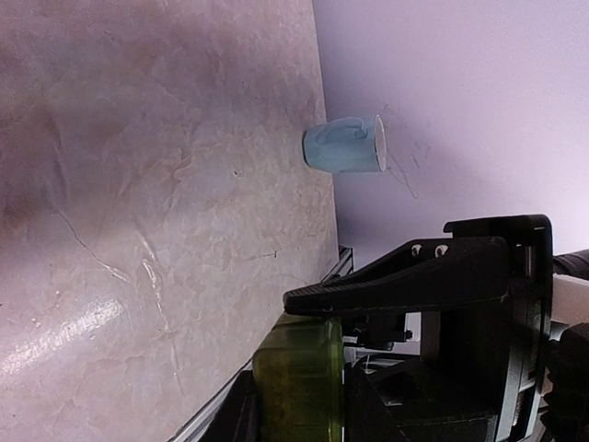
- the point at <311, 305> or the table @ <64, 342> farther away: the table @ <64, 342>
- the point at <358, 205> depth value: 66.8 cm
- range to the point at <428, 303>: 9.7 cm
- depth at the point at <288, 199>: 42.7 cm
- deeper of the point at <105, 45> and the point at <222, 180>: the point at <222, 180>
